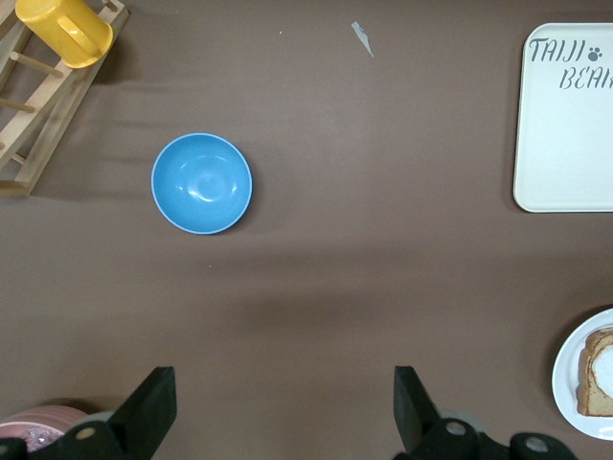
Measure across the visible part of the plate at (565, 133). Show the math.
True size ≈ 26.9 cm
Opposite edges: (563, 24), (563, 211)
Size in pixels = 211 - 24 = 187 px
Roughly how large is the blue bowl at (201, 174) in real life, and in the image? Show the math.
True size ≈ 13.6 cm
Opposite edges: (201, 133), (201, 233)
Size in pixels = 233 - 133 = 100 px
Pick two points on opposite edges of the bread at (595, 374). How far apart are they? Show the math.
True size ≈ 13.3 cm
Opposite edges: (595, 332), (595, 416)
Size in pixels = 416 - 332 = 84 px
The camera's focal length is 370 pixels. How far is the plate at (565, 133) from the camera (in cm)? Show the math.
Depth = focal length · true size / size in pixels = 370 · 26.9 / 187 = 53.2 cm
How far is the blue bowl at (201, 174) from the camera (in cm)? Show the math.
Depth = focal length · true size / size in pixels = 370 · 13.6 / 100 = 50.3 cm
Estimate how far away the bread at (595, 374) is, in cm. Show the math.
Depth = focal length · true size / size in pixels = 370 · 13.3 / 84 = 58.6 cm
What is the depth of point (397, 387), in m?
0.143
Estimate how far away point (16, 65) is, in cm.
52.3
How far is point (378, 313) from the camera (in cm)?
58.2
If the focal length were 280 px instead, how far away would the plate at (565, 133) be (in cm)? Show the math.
Depth = focal length · true size / size in pixels = 280 · 26.9 / 187 = 40.3 cm
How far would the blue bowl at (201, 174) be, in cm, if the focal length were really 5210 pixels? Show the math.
Depth = focal length · true size / size in pixels = 5210 · 13.6 / 100 = 708.6 cm
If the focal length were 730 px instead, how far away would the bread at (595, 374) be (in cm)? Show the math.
Depth = focal length · true size / size in pixels = 730 · 13.3 / 84 = 115.6 cm
